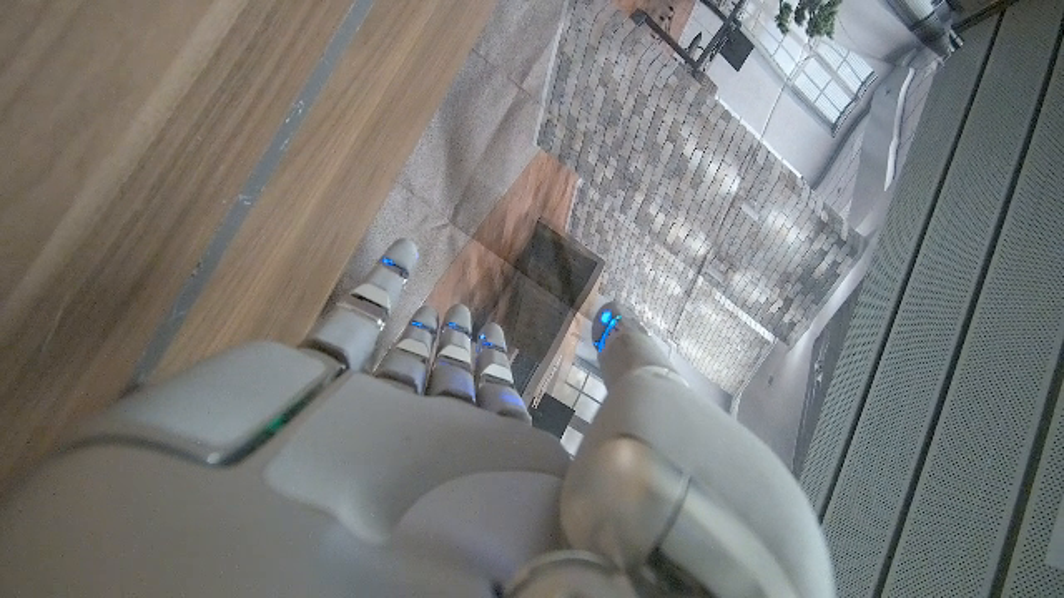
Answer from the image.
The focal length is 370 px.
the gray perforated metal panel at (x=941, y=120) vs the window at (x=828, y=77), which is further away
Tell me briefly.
The gray perforated metal panel, by depth.
